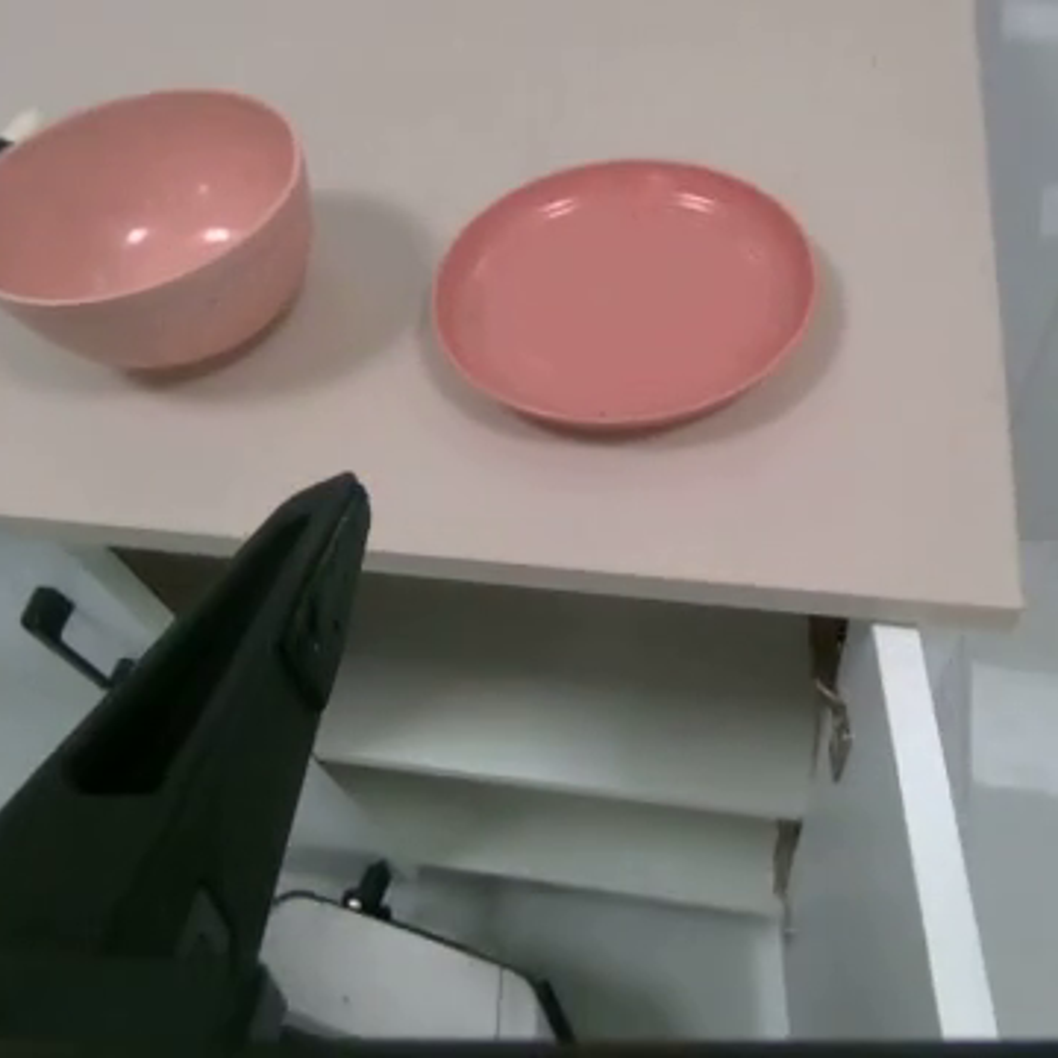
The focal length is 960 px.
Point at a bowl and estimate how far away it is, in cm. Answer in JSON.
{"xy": [130, 221], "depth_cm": 45.5}
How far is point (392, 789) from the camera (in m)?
0.961
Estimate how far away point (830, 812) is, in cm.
51.0
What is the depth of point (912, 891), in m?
0.309
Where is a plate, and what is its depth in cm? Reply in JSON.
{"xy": [621, 289], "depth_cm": 44.0}
